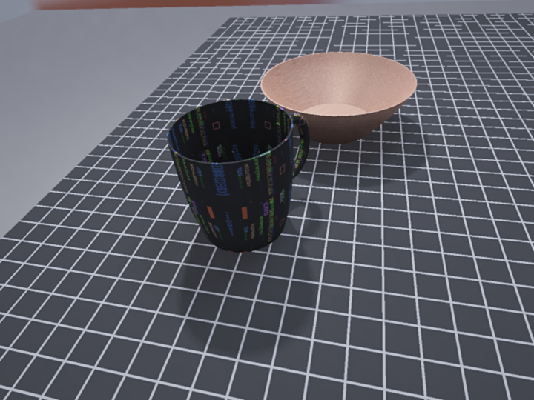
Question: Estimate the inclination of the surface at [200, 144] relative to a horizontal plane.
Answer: 88°

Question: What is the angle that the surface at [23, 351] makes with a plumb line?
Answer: 90°

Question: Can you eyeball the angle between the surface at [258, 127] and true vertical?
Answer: 1°

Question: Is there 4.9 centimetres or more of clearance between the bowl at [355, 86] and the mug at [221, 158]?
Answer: no

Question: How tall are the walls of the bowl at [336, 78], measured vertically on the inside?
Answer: 5.6 centimetres

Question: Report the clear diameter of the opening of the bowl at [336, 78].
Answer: 17.7 centimetres

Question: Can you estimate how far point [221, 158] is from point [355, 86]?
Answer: 24.7 centimetres

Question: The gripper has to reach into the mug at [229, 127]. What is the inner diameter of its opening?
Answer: 9.4 centimetres

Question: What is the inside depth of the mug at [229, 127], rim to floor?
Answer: 9.9 centimetres

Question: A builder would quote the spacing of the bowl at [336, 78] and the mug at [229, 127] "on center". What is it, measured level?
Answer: 20.1 centimetres

